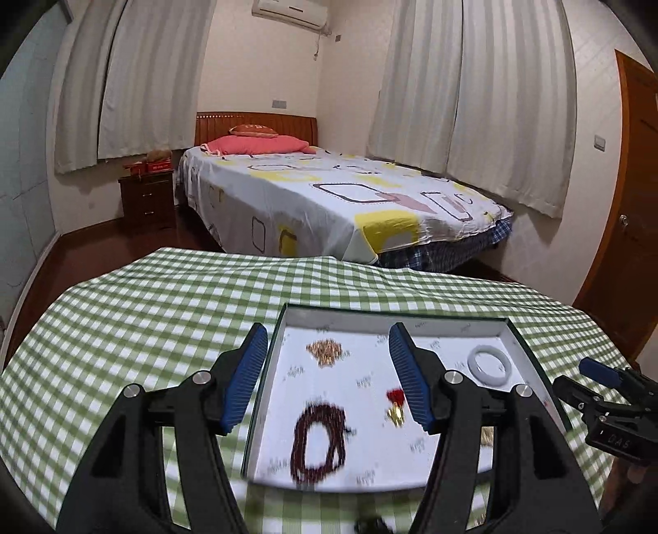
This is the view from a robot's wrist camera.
Camera-to-pixel (270, 424) range? In centimetres, please.

19 cm

What's the camera depth reading for pixel (516, 230)? In centimetres, please.

133 cm

Guess how far pixel (228, 125) is from the lens. In centimetres, please.

195 cm

At what distance from the camera does pixel (304, 262) appear? In centimetres, please.

46 cm

What's the z-distance of pixel (292, 336) from the camera? In centimetres, please.

29 cm

Depth reading at pixel (482, 141)? In centimetres, please.

129 cm

Report the point-to-point distance between pixel (516, 230) and pixel (482, 141). In centimetres, please.

62 cm

What is the distance between the camera and pixel (345, 162)? In centimetres, please.

163 cm

